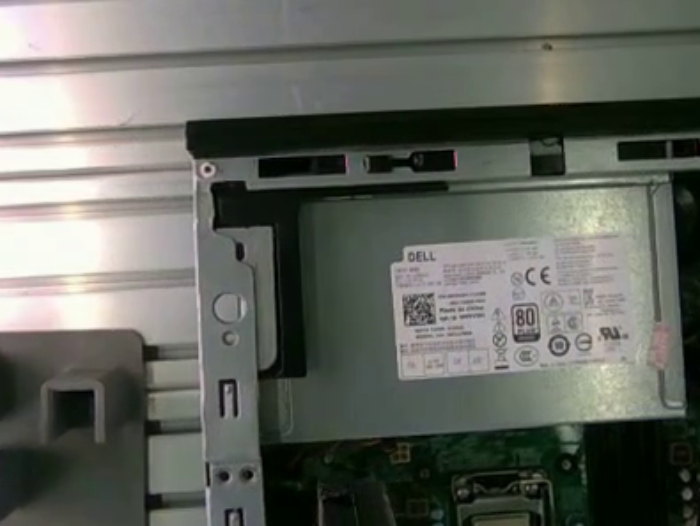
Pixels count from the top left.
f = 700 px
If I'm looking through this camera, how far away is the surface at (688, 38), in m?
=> 0.395 m.
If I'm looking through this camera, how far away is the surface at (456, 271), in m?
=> 0.226 m.
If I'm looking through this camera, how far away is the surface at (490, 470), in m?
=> 0.370 m.
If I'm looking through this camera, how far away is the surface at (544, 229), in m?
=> 0.228 m.
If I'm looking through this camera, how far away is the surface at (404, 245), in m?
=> 0.225 m.
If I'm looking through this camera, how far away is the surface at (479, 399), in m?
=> 0.227 m.
